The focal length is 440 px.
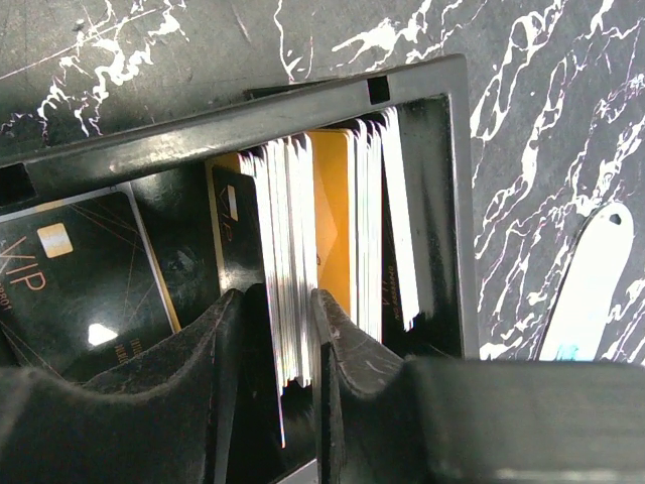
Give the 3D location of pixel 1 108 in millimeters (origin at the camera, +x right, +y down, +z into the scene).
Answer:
(-105, -44, 136)

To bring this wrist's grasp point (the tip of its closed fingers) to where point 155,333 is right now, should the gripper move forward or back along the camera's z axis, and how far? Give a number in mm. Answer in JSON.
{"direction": "forward", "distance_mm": 27}

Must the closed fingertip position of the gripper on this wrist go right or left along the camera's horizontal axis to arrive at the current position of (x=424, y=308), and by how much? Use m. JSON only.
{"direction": "right", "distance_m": 0.055}

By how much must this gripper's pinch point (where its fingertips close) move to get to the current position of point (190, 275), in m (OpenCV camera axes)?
(-0.038, -0.005, 0.030)

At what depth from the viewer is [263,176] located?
0.129m

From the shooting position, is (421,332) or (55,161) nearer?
(55,161)

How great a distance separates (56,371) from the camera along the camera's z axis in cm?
15.7

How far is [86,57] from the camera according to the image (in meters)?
0.146

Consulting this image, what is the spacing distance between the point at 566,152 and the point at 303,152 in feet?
0.800

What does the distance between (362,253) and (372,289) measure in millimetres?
16

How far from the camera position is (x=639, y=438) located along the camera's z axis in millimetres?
31

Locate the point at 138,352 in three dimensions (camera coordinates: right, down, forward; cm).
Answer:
(-7.5, 4.5, 17.3)

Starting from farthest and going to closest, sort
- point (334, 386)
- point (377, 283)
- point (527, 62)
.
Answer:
point (527, 62)
point (377, 283)
point (334, 386)

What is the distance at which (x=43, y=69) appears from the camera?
0.459ft

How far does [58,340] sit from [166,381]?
0.376 ft

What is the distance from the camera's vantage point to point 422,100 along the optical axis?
0.143 metres

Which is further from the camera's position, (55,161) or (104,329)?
(104,329)

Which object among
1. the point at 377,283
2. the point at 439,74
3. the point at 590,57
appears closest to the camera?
the point at 439,74

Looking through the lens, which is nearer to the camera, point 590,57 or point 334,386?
point 334,386

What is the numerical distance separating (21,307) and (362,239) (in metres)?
0.121

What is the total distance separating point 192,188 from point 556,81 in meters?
0.240

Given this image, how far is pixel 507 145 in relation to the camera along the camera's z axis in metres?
0.272

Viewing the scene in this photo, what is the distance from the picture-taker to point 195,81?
0.546ft

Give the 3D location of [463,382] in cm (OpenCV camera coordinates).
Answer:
(1.1, 1.1, 3.3)

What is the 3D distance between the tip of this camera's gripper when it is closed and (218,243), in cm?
3.9

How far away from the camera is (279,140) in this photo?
5.06 inches

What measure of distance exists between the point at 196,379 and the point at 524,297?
0.297m
